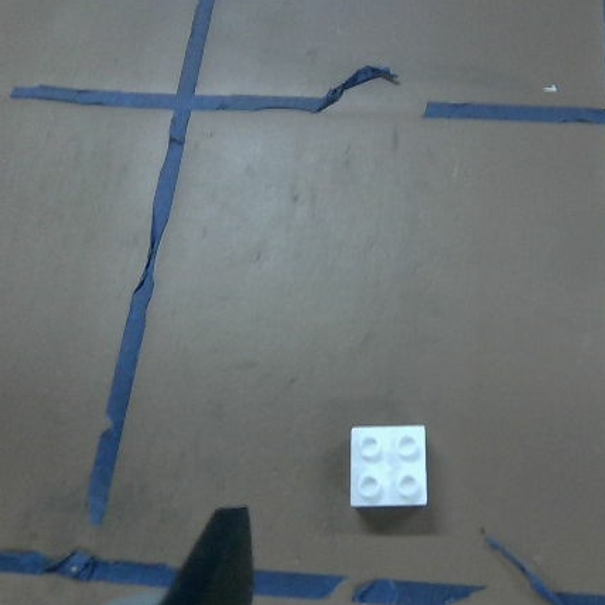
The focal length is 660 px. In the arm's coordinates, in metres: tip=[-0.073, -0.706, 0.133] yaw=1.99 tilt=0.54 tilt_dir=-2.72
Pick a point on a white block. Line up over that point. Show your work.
White block: pixel (388, 453)
Going straight down, the gripper lands at: (431, 547)
Gap right in the image ≈ -0.018 m
Gap up in the image ≈ 0.036 m
Image right, in the arm's axes = (cos(yaw), sin(yaw)) = (cos(1.99), sin(1.99)) = (-0.407, 0.913)
Image up, in the arm's axes = (-sin(yaw), cos(yaw)) = (-0.913, -0.407)
Move = gap right · image right + gap up · image up = -0.018 · (-0.407, 0.913) + 0.036 · (-0.913, -0.407) = (-0.026, -0.031) m
New position = tip + move = (-0.073, -0.706) + (-0.026, -0.031) = (-0.099, -0.737) m
Length of the move = √((-0.026)² + (-0.031)²) = 0.040 m
Lined up before the move (within 0.02 m)? 0.040 ≥ 0.02, so no
